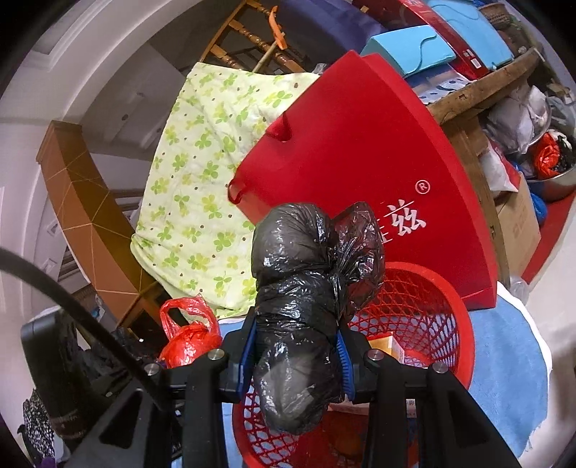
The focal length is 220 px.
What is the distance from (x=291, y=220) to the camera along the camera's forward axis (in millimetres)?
108

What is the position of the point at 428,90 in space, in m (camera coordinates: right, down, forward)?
(0.300, -0.358, 0.310)

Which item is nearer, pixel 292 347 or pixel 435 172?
pixel 292 347

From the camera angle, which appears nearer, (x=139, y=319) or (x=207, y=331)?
(x=207, y=331)

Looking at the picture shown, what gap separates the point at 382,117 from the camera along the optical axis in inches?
5.77

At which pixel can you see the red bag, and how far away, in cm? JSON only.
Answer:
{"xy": [189, 340], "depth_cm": 16.0}

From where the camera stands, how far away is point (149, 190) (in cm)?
115.8

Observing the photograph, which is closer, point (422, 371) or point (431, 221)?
point (422, 371)

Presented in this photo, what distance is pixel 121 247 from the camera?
44.52 inches

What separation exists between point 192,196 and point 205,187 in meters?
0.094

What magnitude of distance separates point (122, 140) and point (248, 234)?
275.5 cm

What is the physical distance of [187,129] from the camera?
105.6 centimetres

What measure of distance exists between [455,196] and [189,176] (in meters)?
1.259

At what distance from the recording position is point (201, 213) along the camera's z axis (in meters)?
1.141

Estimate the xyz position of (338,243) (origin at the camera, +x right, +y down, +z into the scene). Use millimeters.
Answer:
(25, -5, 113)

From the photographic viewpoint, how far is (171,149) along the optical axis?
1089 millimetres

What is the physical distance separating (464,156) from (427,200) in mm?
328

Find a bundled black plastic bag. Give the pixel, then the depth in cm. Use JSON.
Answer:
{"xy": [302, 313], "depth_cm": 9.0}

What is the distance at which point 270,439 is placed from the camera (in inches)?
6.36
